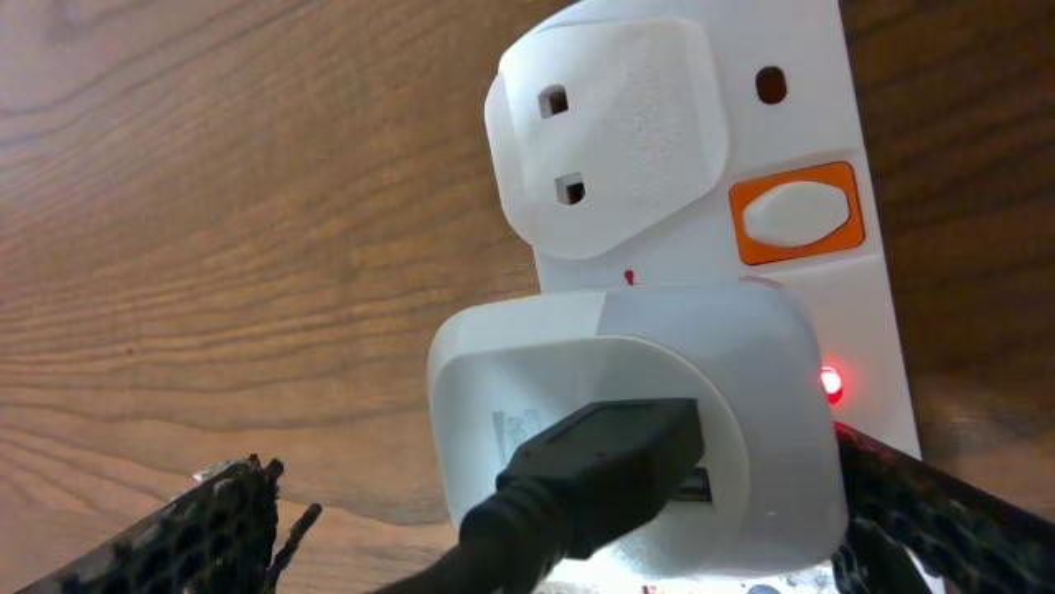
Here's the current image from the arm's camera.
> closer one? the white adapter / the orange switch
white adapter
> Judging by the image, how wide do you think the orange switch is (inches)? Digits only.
0.8
